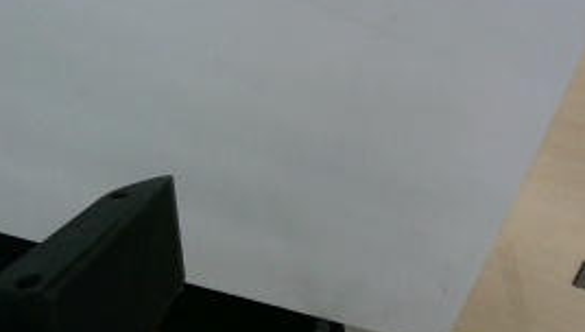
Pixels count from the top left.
Operator: Estimate the distance from the camera to the point at column 505, row 51. Measure in inches. Round it.
Robot: 12 in
Operator: Estimate the distance from the camera to the point at column 44, row 108. Measure in inches. Round it.
Robot: 13 in
Operator: Estimate the distance from the camera to the point at column 164, row 101. Measure in inches. Round it.
Robot: 13 in
Operator: Estimate the distance from the camera to the point at column 402, row 110. Measure in inches. Round it.
Robot: 12 in
